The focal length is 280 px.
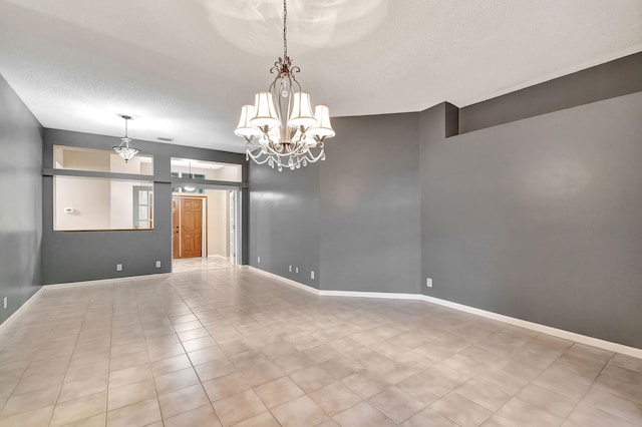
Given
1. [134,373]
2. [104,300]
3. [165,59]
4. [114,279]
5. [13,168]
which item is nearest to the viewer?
[134,373]

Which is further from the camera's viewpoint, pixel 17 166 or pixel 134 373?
pixel 17 166

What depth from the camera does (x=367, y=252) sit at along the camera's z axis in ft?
15.5

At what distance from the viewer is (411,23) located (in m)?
2.38

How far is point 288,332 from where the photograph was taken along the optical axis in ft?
10.9

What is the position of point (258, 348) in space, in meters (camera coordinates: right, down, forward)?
(-0.65, 1.39, 2.90)

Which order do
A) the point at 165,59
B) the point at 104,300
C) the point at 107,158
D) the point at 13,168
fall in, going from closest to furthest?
the point at 165,59, the point at 13,168, the point at 104,300, the point at 107,158

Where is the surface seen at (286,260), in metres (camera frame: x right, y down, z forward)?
(-0.71, 0.96, 5.78)

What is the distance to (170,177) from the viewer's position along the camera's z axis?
6.36m

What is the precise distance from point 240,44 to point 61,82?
2.51 meters

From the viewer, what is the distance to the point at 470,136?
3.95m

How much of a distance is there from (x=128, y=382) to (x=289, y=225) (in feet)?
12.2

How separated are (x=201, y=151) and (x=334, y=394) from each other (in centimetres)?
626

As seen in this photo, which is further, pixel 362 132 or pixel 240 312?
pixel 362 132

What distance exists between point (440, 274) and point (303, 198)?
2.68m

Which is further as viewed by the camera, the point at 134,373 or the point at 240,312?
the point at 240,312

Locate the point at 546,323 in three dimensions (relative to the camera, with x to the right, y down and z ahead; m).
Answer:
(2.63, 1.28, 3.28)

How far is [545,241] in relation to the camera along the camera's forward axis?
3.30 m

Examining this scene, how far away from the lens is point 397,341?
3.06 m

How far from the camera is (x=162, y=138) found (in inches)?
235

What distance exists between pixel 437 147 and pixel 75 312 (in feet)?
19.1

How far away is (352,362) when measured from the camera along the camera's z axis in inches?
103

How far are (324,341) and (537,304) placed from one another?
2.58 meters
